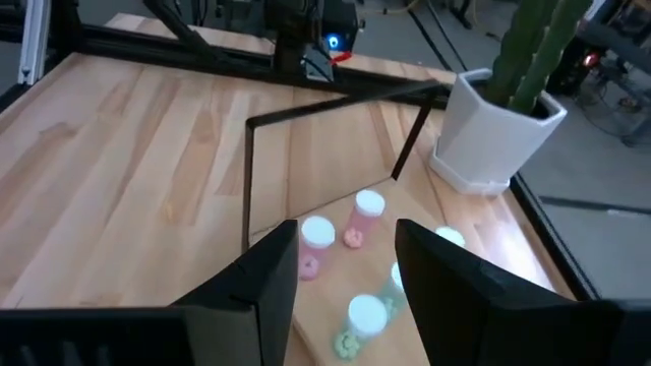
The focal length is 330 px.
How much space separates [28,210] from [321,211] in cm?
29.8

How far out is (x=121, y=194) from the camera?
1.204 feet

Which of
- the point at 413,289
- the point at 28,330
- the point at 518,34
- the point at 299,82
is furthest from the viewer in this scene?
the point at 299,82

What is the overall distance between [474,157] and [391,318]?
0.272 metres

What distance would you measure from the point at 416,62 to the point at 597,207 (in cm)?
171.7

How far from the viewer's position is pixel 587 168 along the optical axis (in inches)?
88.07

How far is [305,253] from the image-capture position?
0.270 meters

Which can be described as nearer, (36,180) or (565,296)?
(36,180)

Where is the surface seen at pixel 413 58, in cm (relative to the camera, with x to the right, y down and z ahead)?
(80.6, -108.1, 290.8)

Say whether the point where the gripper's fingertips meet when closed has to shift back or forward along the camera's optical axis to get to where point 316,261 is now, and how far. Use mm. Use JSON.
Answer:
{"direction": "forward", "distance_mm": 180}

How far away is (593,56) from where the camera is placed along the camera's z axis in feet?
9.022

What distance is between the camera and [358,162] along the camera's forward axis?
1.603 feet

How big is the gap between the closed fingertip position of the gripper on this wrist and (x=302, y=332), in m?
0.187

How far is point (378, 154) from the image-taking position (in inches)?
20.16

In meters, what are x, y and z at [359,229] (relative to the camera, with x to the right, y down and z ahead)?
(0.035, 0.046, 0.311)

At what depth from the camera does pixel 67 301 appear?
280 mm

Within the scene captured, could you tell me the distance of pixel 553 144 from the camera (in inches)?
93.24

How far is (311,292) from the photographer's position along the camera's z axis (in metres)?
0.283

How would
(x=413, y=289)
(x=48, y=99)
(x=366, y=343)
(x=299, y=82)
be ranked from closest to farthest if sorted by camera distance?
(x=413, y=289)
(x=366, y=343)
(x=48, y=99)
(x=299, y=82)

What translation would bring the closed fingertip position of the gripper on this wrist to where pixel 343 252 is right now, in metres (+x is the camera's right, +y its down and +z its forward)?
(0.010, 0.051, 0.209)

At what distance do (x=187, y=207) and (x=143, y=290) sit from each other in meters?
0.102

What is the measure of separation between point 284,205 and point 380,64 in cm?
47.0

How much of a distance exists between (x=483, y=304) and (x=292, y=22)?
1.768 ft

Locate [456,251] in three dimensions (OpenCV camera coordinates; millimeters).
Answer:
(33, 18, 82)

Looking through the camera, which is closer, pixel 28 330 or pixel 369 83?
pixel 28 330

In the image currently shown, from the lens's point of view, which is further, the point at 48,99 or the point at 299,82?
the point at 299,82

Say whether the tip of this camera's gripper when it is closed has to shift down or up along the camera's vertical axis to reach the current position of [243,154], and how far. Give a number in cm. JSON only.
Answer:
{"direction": "up", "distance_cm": 5.5}
